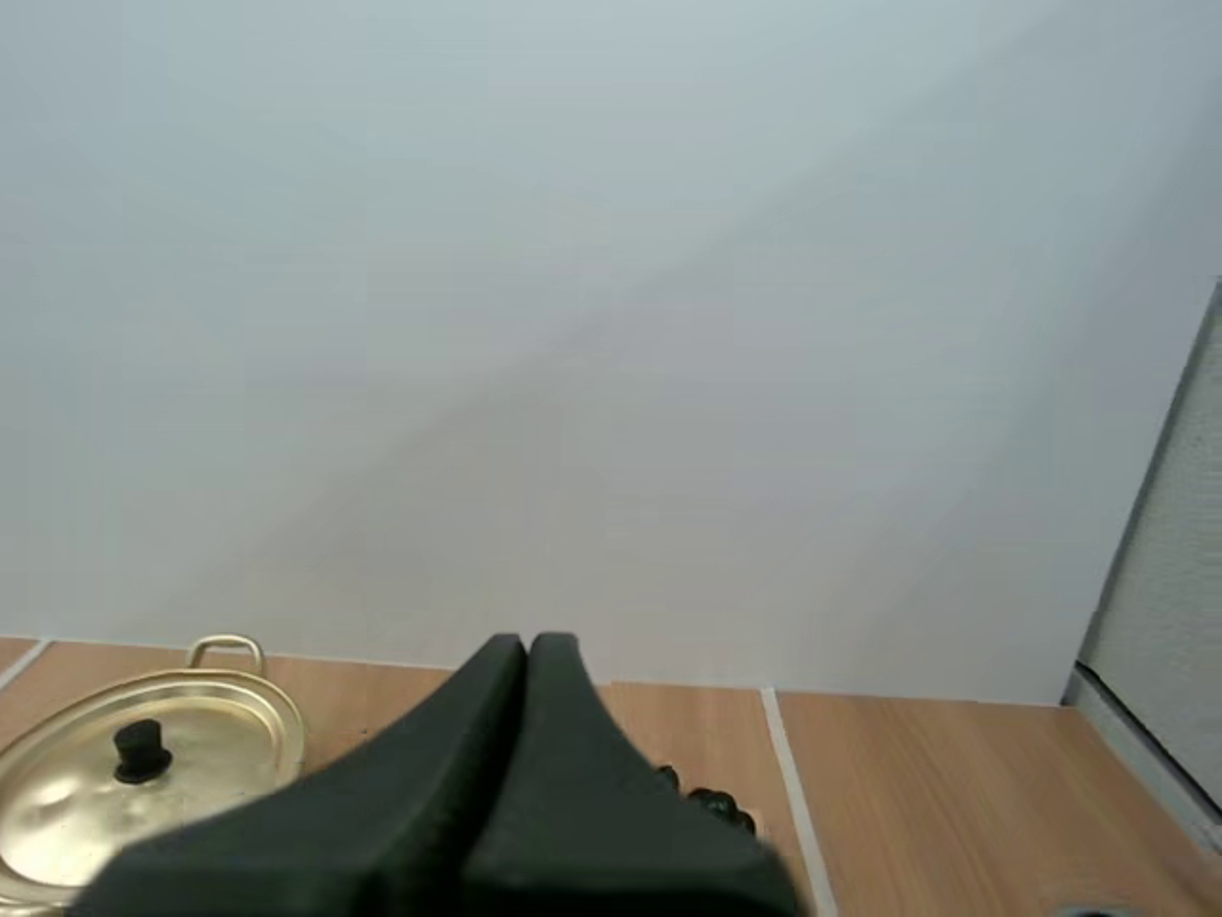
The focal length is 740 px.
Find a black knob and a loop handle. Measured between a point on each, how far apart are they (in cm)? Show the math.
Black knob: at (140, 749), depth: about 40.2 cm
Loop handle: at (226, 650), depth: about 62.4 cm
Difference in the image plane: about 7.0 cm
Depth difference = 62.4 - 40.2 = 22.2 cm
Straight-line distance = sqrt(difference in the image plane^2 + depth difference^2) = sqrt(7.0^2 + 22.2^2) = 23.3 cm
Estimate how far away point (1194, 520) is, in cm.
52.2
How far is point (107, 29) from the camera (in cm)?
43.9
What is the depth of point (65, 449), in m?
0.550
